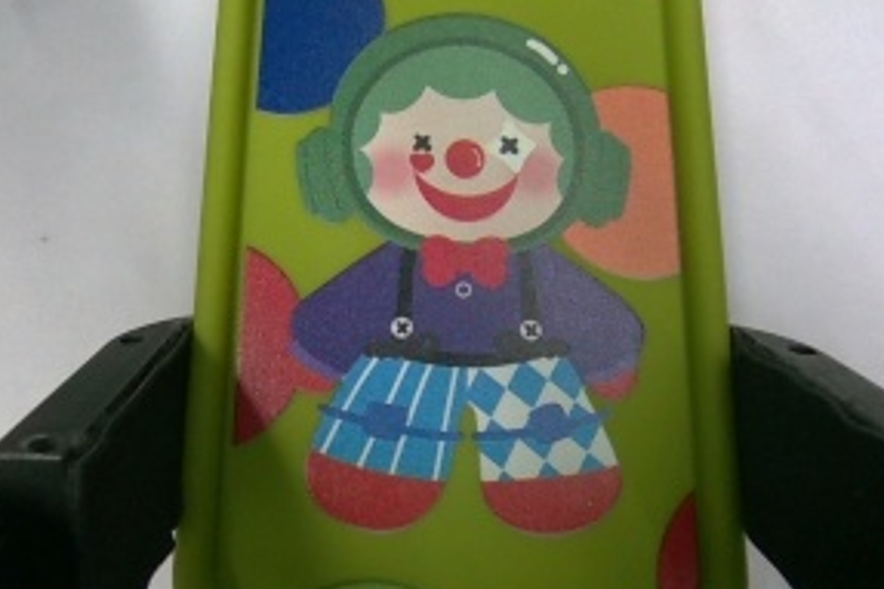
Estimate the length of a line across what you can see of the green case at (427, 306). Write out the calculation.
True span ≈ 6.5 cm
Opposite edges: (198, 306), (722, 306)
Span in pixels = 722 - 198 = 524 px
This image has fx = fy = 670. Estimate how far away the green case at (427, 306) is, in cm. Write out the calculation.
Distance from the camera = focal length × true span / span in pixels = 670 × 6.5 / 524 = 8.3 cm
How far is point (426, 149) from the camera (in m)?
0.089
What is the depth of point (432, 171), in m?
0.089
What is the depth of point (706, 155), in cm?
9.2
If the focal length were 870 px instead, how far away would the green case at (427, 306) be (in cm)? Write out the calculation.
Distance from the camera = focal length × true span / span in pixels = 870 × 6.5 / 524 = 10.8 cm
